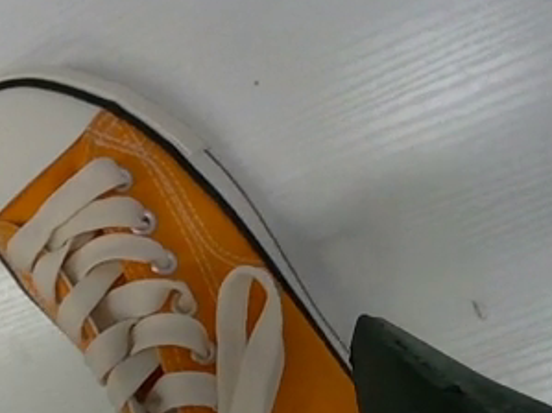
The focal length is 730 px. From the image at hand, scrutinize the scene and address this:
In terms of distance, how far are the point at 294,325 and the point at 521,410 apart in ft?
0.50

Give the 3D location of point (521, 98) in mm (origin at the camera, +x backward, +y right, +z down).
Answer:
(-268, 83, -37)

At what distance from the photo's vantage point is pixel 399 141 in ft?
0.90

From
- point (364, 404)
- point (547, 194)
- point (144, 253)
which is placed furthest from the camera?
point (547, 194)

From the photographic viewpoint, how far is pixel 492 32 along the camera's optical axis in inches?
10.55

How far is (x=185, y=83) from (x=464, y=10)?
10.3 centimetres

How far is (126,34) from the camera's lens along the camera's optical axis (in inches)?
11.34

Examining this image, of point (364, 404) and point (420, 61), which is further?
point (420, 61)

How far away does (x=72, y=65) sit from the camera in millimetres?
292

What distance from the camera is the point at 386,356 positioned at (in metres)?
0.13

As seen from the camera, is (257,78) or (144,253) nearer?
(144,253)

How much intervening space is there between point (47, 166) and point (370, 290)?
12.7cm

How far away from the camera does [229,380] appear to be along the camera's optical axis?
0.737ft

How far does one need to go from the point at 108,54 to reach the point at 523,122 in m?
0.16

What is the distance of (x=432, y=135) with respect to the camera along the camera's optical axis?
27.3 cm

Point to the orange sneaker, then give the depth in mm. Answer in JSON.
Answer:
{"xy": [181, 349], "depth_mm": 229}

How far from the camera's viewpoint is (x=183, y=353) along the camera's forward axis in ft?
0.75

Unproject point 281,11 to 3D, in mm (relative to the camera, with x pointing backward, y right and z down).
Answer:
(-279, 1, -72)
